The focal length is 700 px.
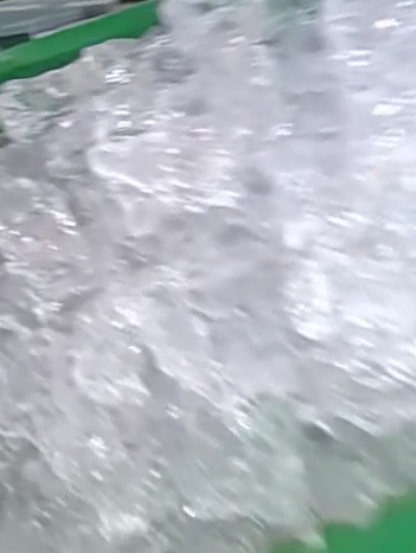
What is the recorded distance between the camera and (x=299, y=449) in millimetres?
307

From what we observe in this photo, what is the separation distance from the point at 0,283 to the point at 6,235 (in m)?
0.025

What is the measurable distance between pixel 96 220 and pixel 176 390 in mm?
84

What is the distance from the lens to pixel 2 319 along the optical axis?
0.298 m

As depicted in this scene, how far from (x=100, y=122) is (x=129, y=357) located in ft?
0.355

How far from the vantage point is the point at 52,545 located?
293 millimetres

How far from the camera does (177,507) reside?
311 mm

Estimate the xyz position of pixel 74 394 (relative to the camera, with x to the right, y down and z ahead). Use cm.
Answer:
(-5.9, 5.2, 30.5)

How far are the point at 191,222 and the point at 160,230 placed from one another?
0.59 inches

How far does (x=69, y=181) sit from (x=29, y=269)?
0.046m

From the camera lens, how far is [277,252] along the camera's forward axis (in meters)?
0.309

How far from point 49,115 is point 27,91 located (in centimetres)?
1.5

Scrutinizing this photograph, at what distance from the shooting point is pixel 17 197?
1.035ft

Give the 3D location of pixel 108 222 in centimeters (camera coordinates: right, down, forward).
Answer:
(-4.6, -2.5, 31.3)

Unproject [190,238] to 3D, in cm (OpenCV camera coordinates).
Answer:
(-0.9, -1.8, 31.9)

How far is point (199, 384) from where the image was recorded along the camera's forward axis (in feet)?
0.964

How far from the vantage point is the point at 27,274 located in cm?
30.0

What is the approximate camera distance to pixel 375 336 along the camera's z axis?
0.290 meters
